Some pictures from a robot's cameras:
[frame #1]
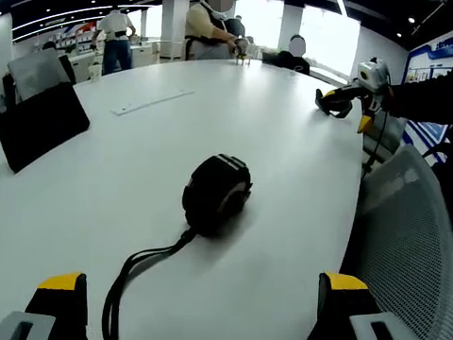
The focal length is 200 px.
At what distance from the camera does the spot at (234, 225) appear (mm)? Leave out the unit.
264

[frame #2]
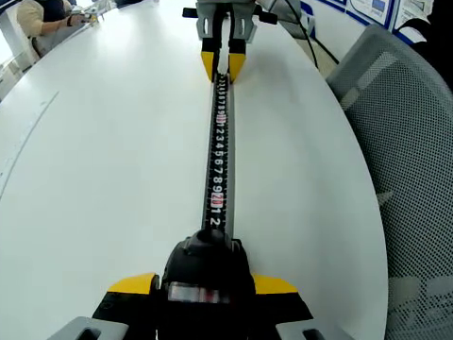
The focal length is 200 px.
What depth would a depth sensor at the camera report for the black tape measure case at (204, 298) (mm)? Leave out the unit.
77

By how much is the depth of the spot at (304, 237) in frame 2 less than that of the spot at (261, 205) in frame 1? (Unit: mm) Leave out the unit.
128

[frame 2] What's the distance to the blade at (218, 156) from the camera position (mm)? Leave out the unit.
218

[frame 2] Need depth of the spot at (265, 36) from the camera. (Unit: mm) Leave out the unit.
421

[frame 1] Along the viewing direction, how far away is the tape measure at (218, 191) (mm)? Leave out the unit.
201

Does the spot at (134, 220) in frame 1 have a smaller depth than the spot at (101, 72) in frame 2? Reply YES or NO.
YES

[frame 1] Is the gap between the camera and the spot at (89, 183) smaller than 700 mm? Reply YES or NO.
YES

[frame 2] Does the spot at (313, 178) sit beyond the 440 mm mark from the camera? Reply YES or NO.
NO

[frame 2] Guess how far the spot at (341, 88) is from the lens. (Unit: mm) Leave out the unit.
295

